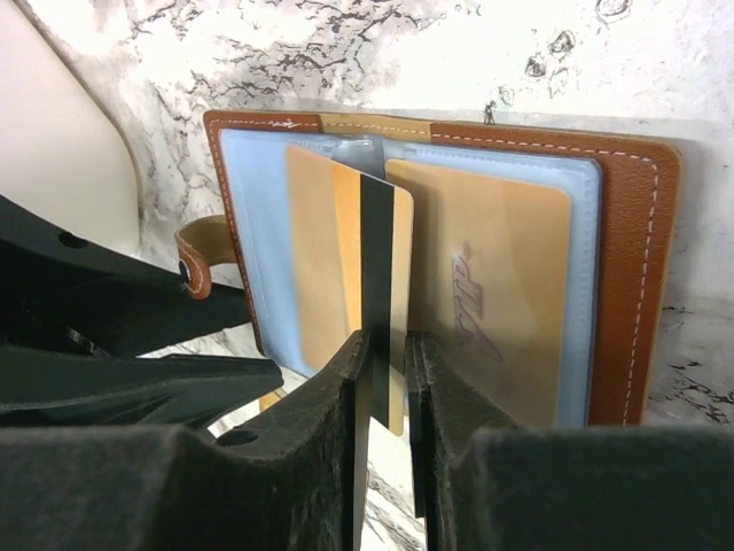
Please report the distance between the lens and the surface at (430,152).
124 millimeters
Say the depth of the surface at (401,26).
124 millimeters
Depth check: which is nearer the camera, the surface at (181,374) or the surface at (478,60)?
the surface at (478,60)
Can you measure the surface at (181,374) to the surface at (478,60)?
143 millimeters
Which one's further back, the surface at (319,103) or the surface at (146,83)?
the surface at (146,83)
What distance is the surface at (148,389) from the camera at?
176 millimeters
How far is the surface at (319,103) to the surface at (148,389)?
112 millimeters
Estimate the real-world distance between the surface at (146,83) and the surface at (401,26).
167 millimeters
